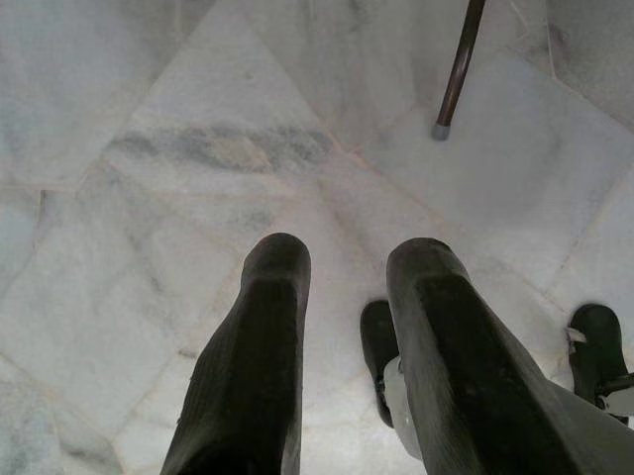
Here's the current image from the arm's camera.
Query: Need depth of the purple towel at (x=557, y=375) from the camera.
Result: not in view
